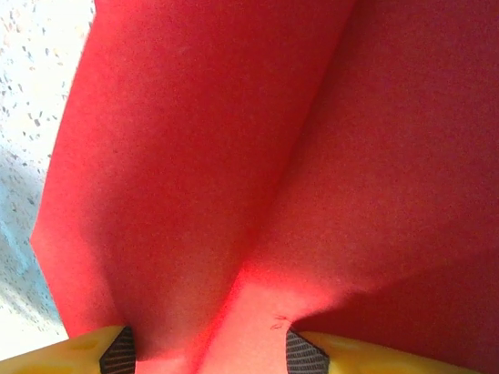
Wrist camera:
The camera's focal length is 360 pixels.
Euclidean distance to the red sheet at (376, 246) from fingertips - 0.05 meters
